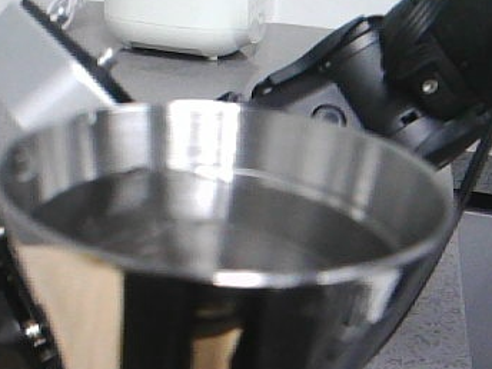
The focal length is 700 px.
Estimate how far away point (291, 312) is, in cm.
6.0
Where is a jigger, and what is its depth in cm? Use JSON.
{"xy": [220, 256], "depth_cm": 10.5}
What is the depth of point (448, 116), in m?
0.260
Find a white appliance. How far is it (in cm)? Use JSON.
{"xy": [185, 5], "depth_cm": 89.2}
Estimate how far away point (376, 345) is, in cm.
8.0
